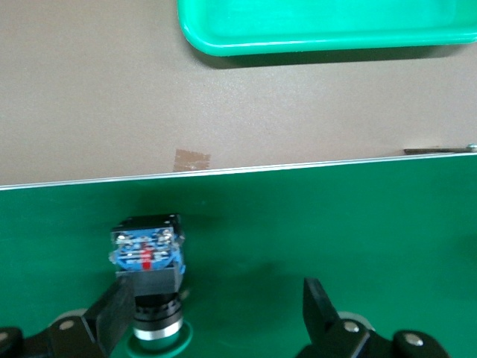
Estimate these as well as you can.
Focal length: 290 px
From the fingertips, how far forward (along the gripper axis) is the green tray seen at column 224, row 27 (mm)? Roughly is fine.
92
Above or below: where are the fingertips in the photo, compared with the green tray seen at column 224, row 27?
below
